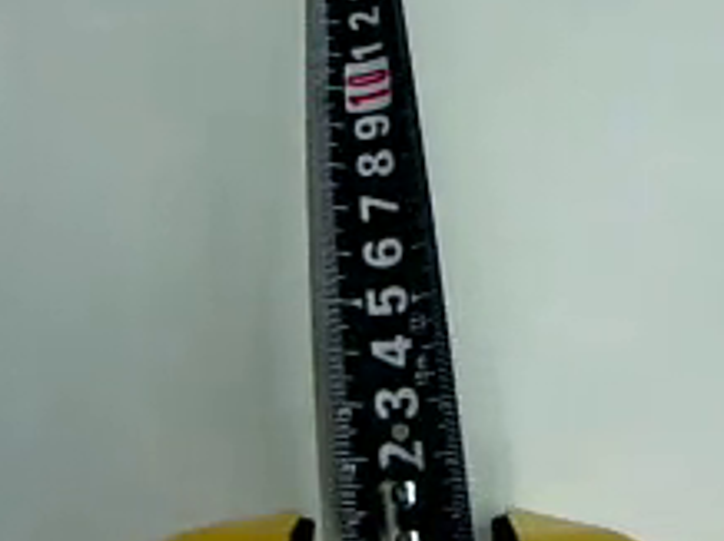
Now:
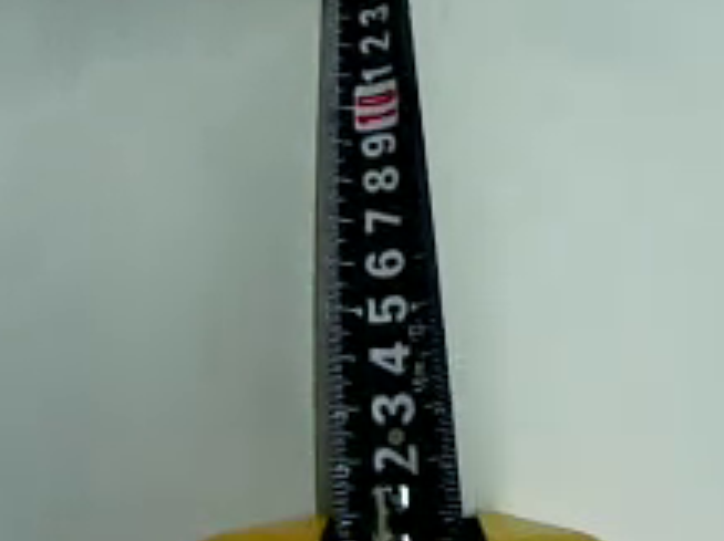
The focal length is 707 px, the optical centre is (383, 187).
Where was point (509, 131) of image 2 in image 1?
[480, 1]
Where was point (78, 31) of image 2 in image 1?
out of view
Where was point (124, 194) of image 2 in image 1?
[121, 64]
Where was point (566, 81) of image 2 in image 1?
out of view
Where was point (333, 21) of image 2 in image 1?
out of view
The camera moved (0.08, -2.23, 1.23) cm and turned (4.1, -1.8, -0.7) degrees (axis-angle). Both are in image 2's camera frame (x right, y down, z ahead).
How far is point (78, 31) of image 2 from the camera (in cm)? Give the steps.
In image 1: out of view, so can't triangulate
Depth by eye ≈ 19.5 cm
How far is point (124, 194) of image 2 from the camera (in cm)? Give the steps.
In image 1: (121, 64)
Lens distortion: too large to triangulate
Depth by eye ≈ 16.7 cm
